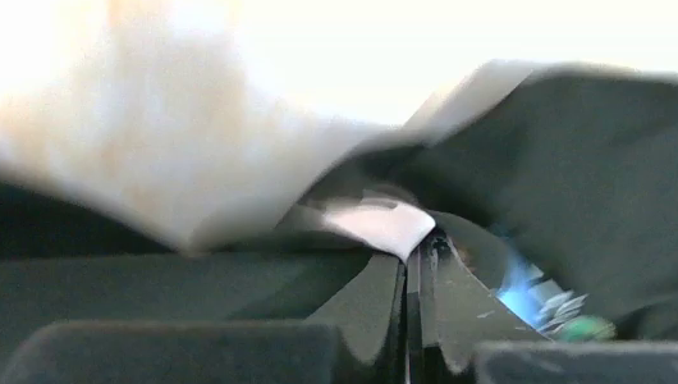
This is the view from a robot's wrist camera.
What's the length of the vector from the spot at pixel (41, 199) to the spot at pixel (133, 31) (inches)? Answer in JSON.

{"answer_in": 2.8}

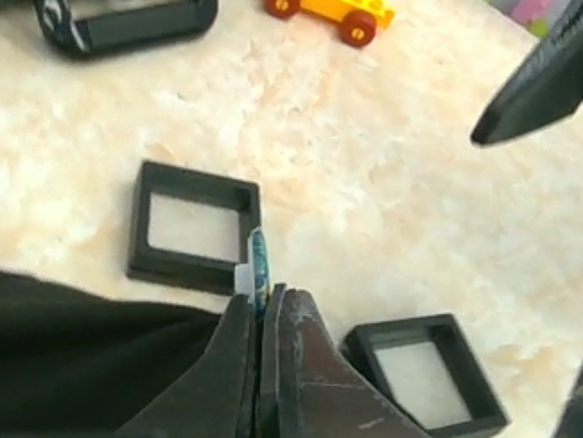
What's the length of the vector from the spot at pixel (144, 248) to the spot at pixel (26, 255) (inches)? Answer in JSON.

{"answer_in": 2.3}

